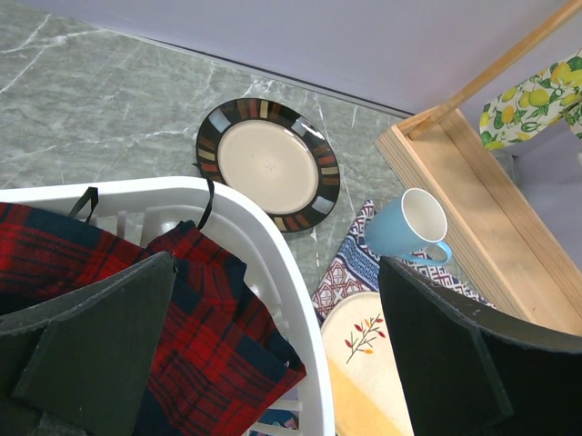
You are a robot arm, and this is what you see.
To place the round dark-rimmed plate located at (257, 147) at the white basket located at (166, 200), which direction across the image would it travel, left or right?
Left.
In the direction the gripper is pointing, would moving 0.2 m take the fingertips beyond the round dark-rimmed plate located at (257, 147)? Write 1 for yes and 0 for no.
0
to bring the blue mug to the white basket located at (166, 200), closer to camera or farther from camera?
Closer.
Pick the blue mug as your reference: is the white basket located at (166, 200) to the left or to the right in the frame?
Left.
